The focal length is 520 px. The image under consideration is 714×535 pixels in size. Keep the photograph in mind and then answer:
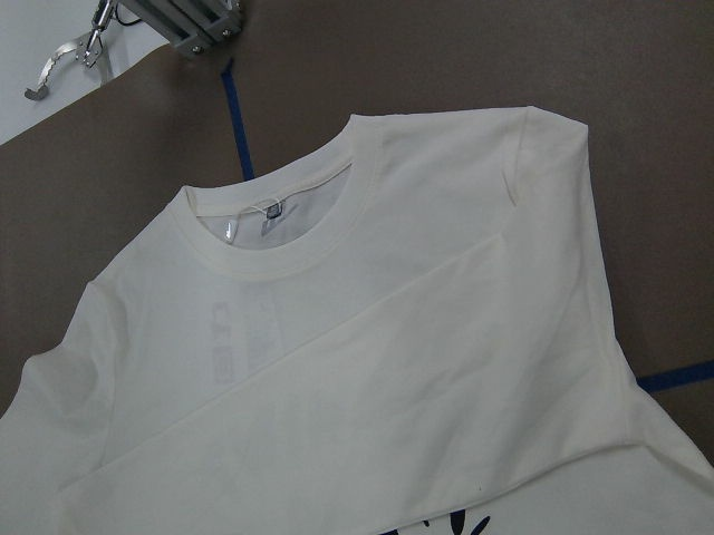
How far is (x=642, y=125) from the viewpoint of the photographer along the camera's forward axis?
333 mm

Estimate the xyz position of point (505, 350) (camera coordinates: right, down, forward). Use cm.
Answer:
(9.8, 5.6, 34.2)

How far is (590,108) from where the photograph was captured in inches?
13.65

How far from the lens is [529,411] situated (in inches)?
12.98

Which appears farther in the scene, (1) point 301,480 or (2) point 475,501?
(1) point 301,480

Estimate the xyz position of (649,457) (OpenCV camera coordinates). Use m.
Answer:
(0.171, 0.112, 0.301)

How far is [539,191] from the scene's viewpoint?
0.341 meters

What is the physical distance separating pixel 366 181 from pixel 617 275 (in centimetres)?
18.8

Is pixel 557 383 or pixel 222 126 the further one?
pixel 222 126

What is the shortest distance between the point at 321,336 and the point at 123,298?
20.5 centimetres

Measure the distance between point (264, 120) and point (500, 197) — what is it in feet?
0.699

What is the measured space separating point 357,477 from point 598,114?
0.299 metres

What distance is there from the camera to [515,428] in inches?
13.01

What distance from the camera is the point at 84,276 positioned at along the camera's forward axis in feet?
1.628

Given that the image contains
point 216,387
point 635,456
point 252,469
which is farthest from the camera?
point 216,387

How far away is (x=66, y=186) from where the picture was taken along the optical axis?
1.719 feet

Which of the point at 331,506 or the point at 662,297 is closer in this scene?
the point at 662,297

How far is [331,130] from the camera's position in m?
0.419

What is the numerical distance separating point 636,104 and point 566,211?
8.6 centimetres

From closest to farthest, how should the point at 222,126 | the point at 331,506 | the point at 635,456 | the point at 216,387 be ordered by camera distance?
the point at 635,456 < the point at 331,506 < the point at 216,387 < the point at 222,126

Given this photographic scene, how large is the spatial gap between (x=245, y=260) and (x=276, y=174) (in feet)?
0.250

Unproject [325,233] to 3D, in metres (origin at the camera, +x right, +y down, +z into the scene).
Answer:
(-0.026, -0.025, 0.406)

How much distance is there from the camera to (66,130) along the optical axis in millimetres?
538
